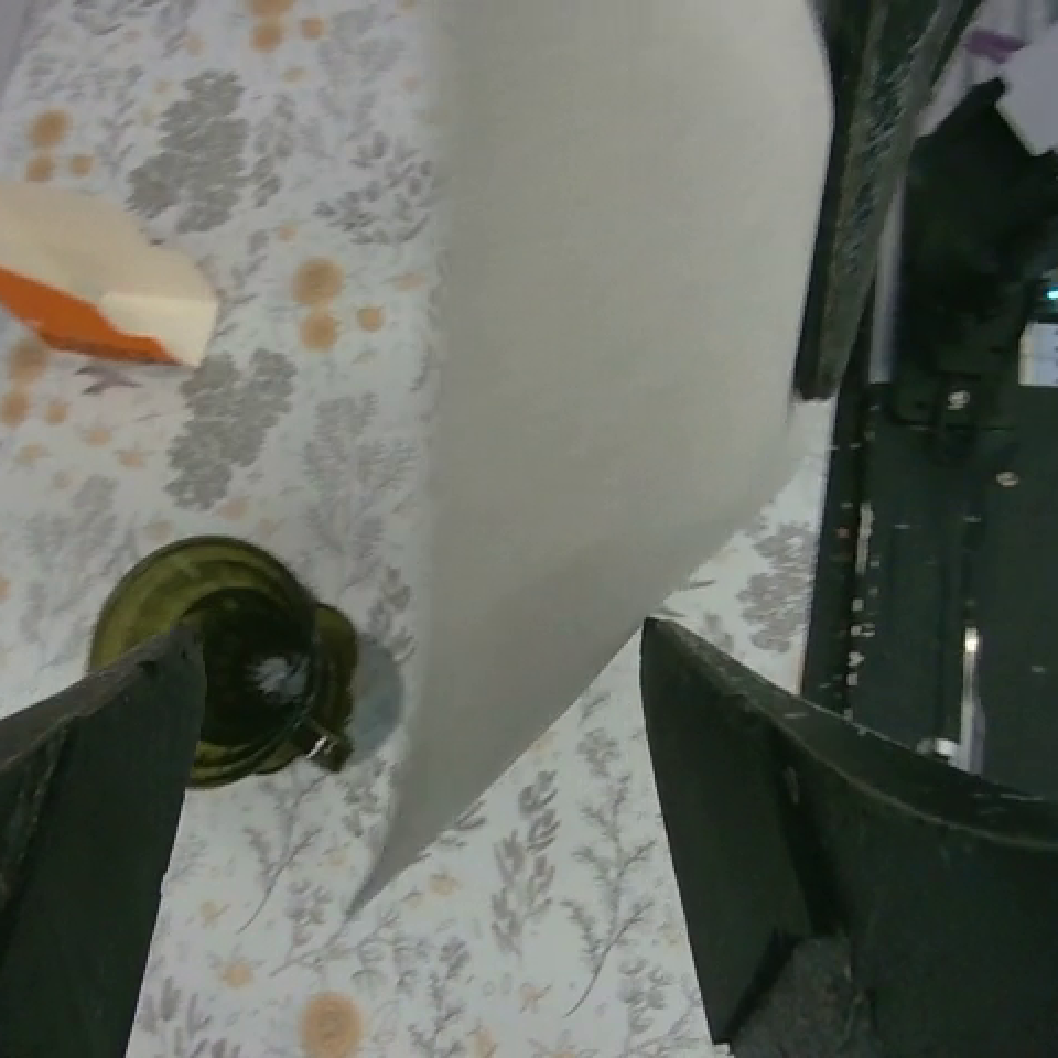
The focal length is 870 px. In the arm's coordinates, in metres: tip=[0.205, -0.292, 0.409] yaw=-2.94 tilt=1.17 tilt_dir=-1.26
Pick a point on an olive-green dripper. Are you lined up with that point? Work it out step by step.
Olive-green dripper: at (276, 649)
Spot straight below the gripper: (591, 744)
Gap right in the picture ≈ -0.142 m
Gap up in the picture ≈ 0.042 m
Picture right, in the arm's axes = (cos(yaw), sin(yaw)) = (cos(-2.94), sin(-2.94)) = (-0.980, -0.200)
Picture up, in the arm's axes = (-sin(yaw), cos(yaw)) = (0.200, -0.980)
Move = gap right * picture right + gap up * picture up = -0.142 * (-0.980, -0.200) + 0.042 * (0.200, -0.980) = (0.148, -0.013) m
New position = tip + move = (0.205, -0.292) + (0.148, -0.013) = (0.353, -0.305) m
Length of the move = sqrt(0.148^2 + (-0.013)^2) = 0.149 m
Lined up (within 0.02 m)? 0.149 >= 0.02, so no
